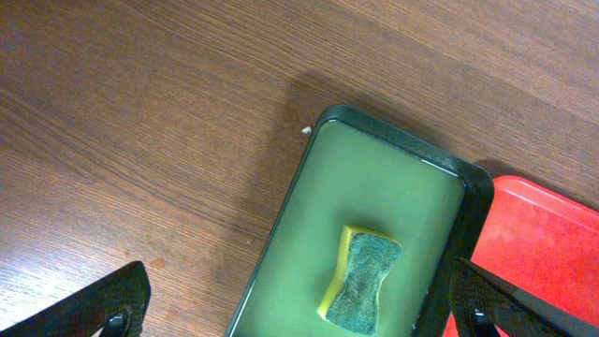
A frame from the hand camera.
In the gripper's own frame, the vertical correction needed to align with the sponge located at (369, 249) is 12.5 centimeters down.
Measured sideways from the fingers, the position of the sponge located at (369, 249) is 6.5 centimeters right.
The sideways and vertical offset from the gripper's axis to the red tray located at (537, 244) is 26.4 centimeters right and 15.2 centimeters down.
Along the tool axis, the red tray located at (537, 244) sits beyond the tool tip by 19.5 centimeters.
